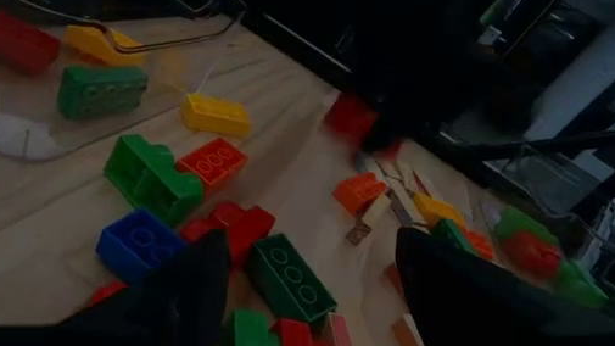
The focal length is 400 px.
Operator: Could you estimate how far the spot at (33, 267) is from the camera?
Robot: Somewhere near 20.1 cm.
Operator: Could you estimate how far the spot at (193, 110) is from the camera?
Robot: Somewhere near 37.6 cm.
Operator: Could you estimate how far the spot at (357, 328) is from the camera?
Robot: Somewhere near 29.5 cm.
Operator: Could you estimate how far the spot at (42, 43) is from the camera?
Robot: Somewhere near 32.0 cm.
